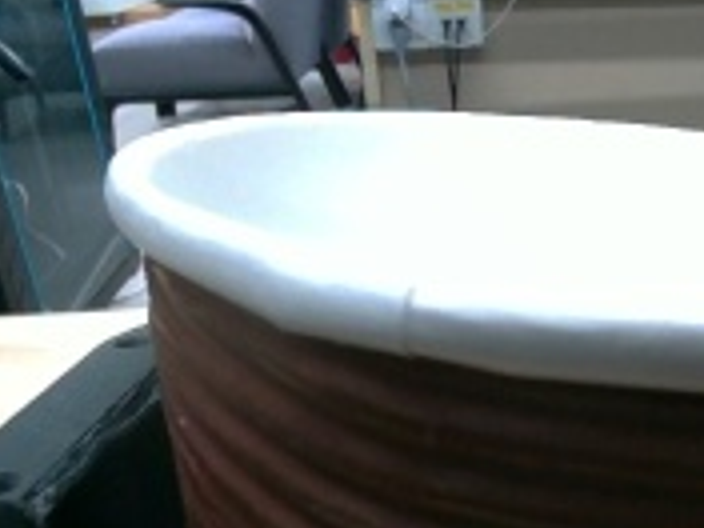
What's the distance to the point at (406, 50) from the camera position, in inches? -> I'd estimate 53.9 inches.
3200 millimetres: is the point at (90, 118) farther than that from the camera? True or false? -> False
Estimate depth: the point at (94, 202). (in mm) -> I'd say 1960 millimetres.
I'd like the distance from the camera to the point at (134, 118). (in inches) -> I'd estimate 143.3 inches.
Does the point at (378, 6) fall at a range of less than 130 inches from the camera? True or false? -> True
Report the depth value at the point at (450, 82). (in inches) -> Approximately 54.4 inches.
